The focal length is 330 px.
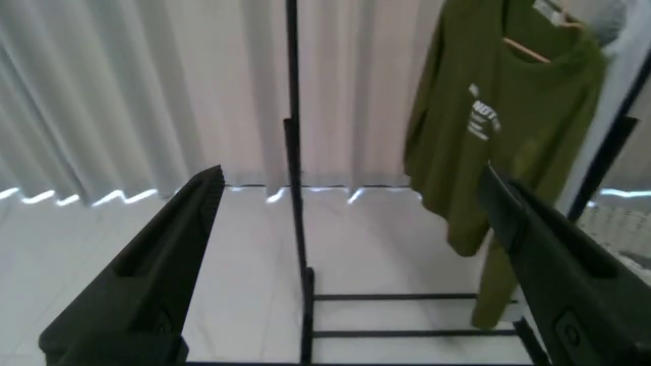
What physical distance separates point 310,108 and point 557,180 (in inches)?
42.86

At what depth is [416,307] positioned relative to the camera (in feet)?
3.90

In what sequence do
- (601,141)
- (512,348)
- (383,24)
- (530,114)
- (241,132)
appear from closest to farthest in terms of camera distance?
(530,114) < (601,141) < (512,348) < (383,24) < (241,132)

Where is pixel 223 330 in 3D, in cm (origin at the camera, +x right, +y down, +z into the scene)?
(-34.4, 50.1, 112.8)

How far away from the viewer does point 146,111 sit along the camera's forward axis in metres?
1.45

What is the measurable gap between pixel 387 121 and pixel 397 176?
32.7cm

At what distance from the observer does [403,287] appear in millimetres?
1263

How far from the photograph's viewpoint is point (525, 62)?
0.58 m

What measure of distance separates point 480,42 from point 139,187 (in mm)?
1674

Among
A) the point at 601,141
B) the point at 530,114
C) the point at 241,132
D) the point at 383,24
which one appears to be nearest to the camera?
the point at 530,114

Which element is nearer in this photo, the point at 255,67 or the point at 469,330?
the point at 469,330

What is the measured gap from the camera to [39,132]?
1.44 m

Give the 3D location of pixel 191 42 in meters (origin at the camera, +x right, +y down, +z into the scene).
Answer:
(-0.530, -0.577, 1.317)

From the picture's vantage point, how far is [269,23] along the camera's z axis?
1.27 m

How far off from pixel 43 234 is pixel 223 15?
50.66 inches

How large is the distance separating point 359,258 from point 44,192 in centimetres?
166.4

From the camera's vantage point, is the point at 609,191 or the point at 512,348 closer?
the point at 512,348

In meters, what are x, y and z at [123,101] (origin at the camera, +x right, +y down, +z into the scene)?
(-0.852, -0.359, 1.394)

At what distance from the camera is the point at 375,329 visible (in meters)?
1.12

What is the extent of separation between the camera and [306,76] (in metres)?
1.41

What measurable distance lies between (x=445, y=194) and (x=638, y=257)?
0.64 m

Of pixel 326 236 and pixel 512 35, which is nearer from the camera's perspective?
pixel 512 35

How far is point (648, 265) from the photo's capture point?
95.5cm
